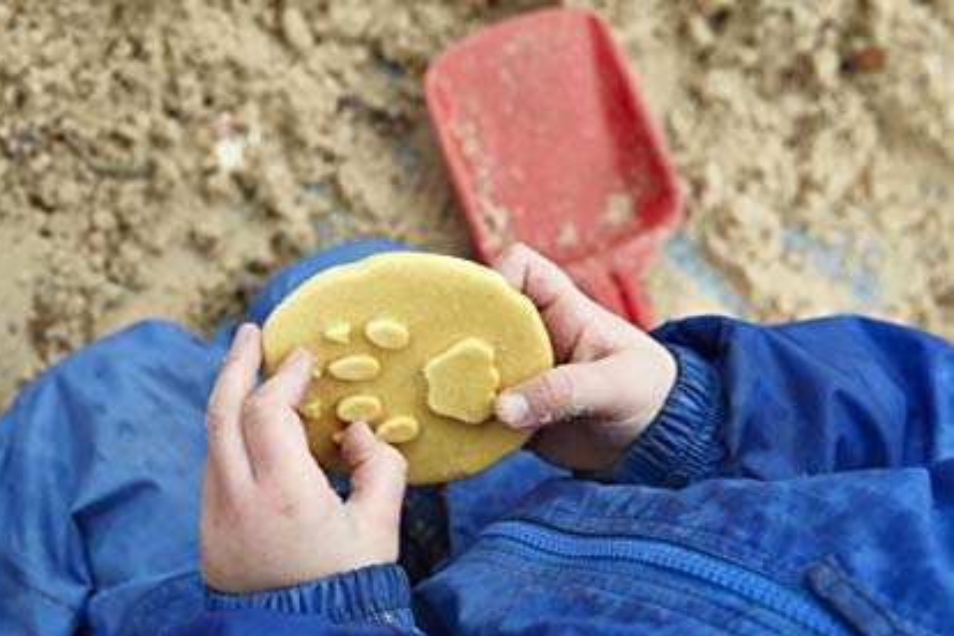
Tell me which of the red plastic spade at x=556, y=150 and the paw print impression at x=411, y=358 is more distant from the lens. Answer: the red plastic spade
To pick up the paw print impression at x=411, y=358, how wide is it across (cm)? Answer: approximately 8.8 centimeters
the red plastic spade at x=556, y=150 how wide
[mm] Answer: approximately 92 millimeters
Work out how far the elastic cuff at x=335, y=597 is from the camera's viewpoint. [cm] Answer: approximately 52.4 centimeters
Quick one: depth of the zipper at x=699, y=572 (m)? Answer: approximately 0.508 meters
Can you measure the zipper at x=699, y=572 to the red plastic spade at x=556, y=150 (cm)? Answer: approximately 33.1 centimeters
